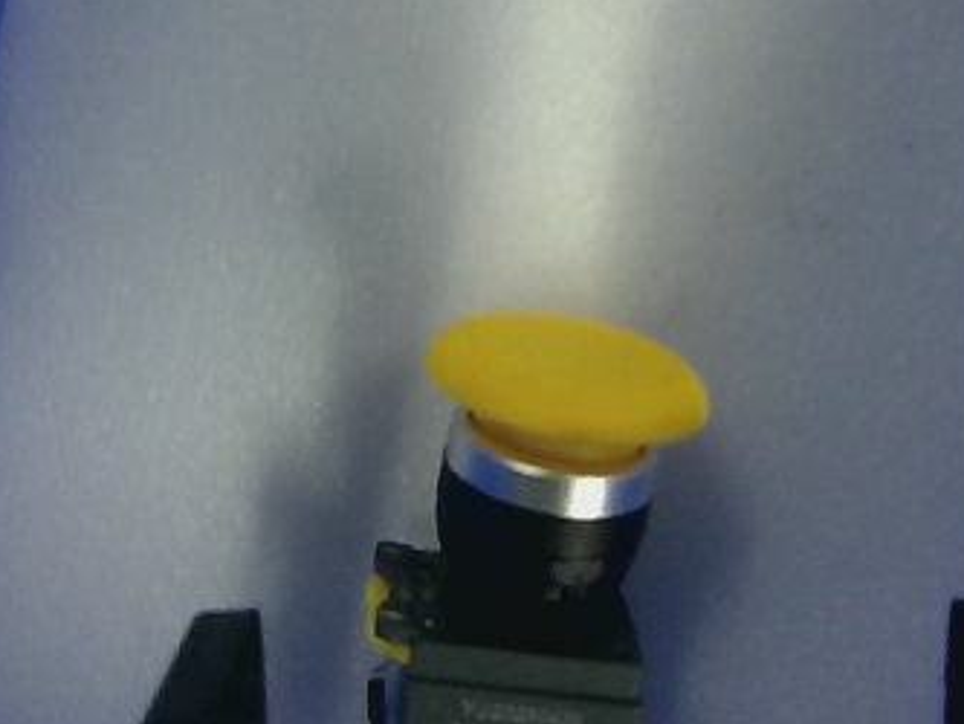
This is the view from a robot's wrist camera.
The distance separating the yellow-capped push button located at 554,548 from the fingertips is 2.0 cm.
